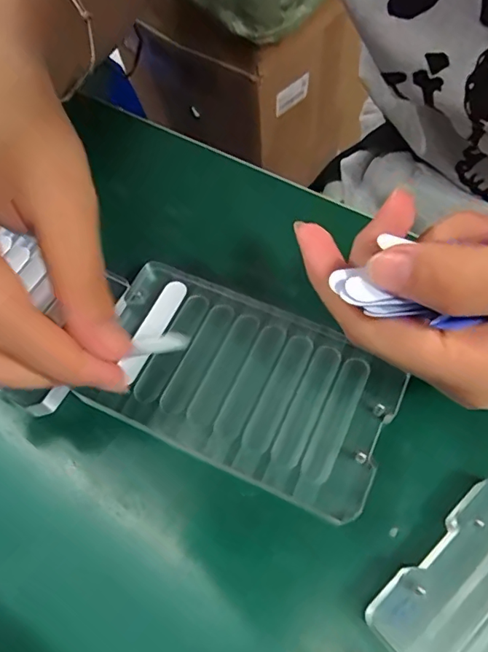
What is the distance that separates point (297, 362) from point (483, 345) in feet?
0.253

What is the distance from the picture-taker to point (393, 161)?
35.3 cm

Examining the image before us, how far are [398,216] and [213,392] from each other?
95 millimetres

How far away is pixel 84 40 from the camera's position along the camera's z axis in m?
0.230

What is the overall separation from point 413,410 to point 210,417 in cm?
8.0

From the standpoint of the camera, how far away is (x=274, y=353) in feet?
0.672

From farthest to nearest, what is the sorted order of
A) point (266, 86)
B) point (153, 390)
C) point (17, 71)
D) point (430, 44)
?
point (266, 86) → point (430, 44) → point (153, 390) → point (17, 71)

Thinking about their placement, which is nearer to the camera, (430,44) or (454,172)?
(430,44)

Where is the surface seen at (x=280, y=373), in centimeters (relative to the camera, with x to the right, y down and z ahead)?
(1.4, 1.9, 20.1)

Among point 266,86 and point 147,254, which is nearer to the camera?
point 147,254

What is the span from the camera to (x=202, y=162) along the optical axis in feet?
0.900

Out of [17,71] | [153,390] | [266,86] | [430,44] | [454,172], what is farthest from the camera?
[266,86]

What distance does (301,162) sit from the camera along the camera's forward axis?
3.085 ft

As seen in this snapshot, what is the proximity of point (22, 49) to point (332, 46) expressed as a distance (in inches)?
30.13

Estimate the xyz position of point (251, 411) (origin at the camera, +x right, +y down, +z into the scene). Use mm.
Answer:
(3, 33, 195)

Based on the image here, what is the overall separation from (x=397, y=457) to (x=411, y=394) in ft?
0.085

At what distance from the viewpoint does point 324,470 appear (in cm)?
18.4

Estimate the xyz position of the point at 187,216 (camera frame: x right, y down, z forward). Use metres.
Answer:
(-0.029, -0.055, 0.255)

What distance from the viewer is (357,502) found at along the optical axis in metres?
0.183

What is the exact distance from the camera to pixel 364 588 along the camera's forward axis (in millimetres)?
177

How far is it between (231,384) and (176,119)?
0.798 meters

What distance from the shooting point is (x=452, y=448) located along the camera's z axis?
0.637ft

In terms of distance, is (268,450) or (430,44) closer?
(268,450)
